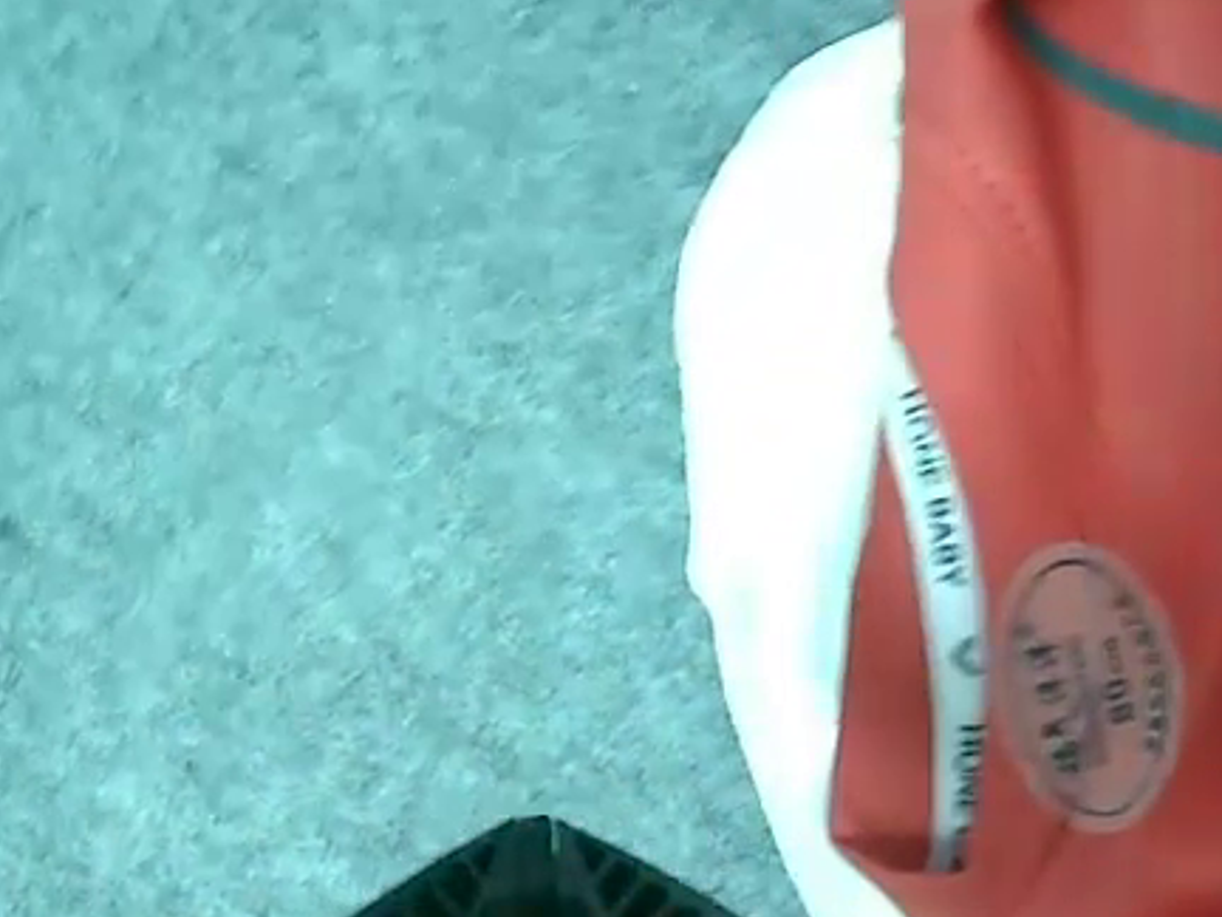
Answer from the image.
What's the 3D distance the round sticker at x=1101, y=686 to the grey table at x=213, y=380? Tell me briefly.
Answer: Roughly 16.1 centimeters.
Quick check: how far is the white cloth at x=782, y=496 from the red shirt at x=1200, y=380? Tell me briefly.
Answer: It's about 6.0 centimeters.
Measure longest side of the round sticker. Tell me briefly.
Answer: I make the round sticker about 3.6 centimeters.
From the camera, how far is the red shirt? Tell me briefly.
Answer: The red shirt sits about 16.4 centimeters away.
